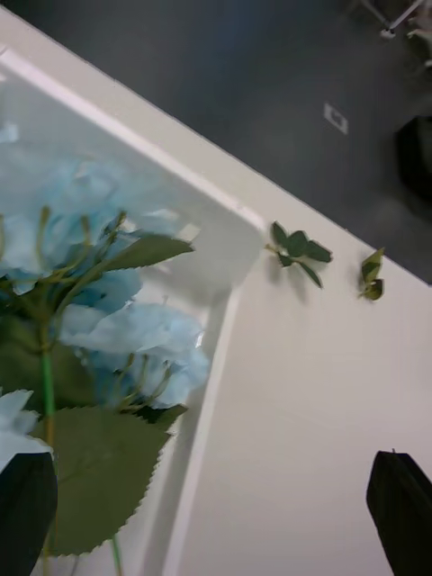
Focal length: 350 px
How far is pixel (x=55, y=380) located from the blue flowers at (x=108, y=297)? In cm, please. -> 6.1 centimetres.
How far does pixel (x=375, y=149) sit from pixel (x=66, y=31)? In cm, please. -> 211.6 centimetres.
Can you tell me which is farther away, the blue flowers at (x=108, y=297) or pixel (x=335, y=491)? -> Pixel (x=335, y=491).
Estimate how far from the lens pixel (x=66, y=31) is. In cm, please. -> 139.3 centimetres.
I'd like the distance from the camera to pixel (x=333, y=508). In cm, please. -> 40.7 centimetres.
What is the depth value of pixel (x=368, y=197)? In cm, please. -> 226.0 centimetres.
How far apart are pixel (x=273, y=521) and pixel (x=335, y=491) in real space, point to point? In cm, please. -> 10.0 centimetres.
